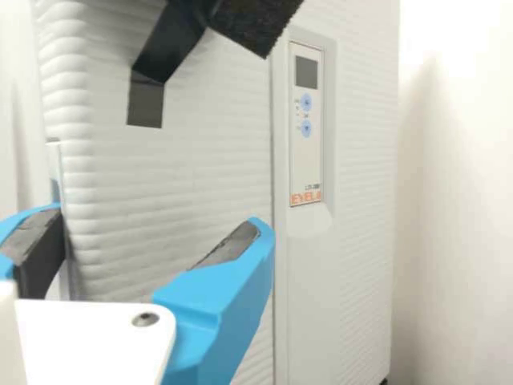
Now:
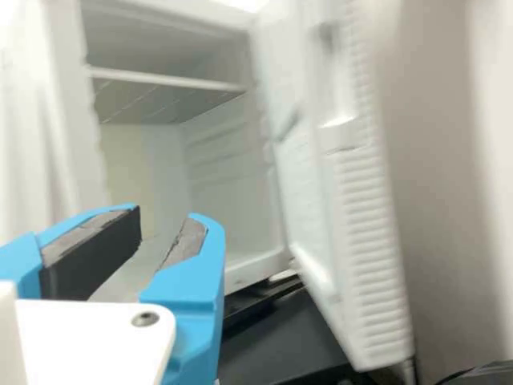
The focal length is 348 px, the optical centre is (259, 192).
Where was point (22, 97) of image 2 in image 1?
out of view
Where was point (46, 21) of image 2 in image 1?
out of view
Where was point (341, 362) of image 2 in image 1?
out of view
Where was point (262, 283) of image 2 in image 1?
out of view
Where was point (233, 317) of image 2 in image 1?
out of view
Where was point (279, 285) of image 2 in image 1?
out of view
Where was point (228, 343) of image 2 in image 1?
out of view
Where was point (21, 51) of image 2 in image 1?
out of view
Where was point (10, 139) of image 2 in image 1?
out of view
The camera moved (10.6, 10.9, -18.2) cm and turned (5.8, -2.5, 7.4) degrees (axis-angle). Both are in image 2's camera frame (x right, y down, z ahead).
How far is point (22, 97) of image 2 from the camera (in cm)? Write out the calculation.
Match in image 1: out of view, so can't triangulate
Estimated depth ≈ 41.2 cm
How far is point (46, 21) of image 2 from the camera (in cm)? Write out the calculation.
Match in image 1: out of view, so can't triangulate
Estimated depth ≈ 34.3 cm
